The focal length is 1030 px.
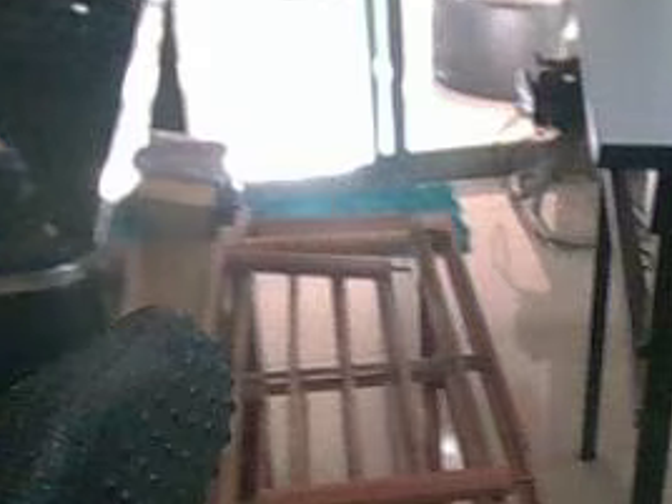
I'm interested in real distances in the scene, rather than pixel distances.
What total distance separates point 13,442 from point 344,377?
0.78 meters

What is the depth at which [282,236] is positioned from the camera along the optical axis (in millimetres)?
993

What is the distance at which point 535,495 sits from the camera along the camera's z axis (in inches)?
27.06

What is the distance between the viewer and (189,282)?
1058mm

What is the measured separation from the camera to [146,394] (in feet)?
0.28

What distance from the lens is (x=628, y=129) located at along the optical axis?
605mm

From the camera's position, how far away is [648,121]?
61.4 centimetres

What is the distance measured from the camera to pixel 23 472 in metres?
0.07

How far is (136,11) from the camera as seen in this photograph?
0.96 meters

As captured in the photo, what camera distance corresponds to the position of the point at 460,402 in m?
0.81

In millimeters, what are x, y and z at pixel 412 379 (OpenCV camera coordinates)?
(63, 104, 828)

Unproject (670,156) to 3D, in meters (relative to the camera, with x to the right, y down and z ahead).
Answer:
(0.197, -0.056, 0.580)

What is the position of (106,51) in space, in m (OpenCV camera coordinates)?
(-0.181, -0.161, 0.845)
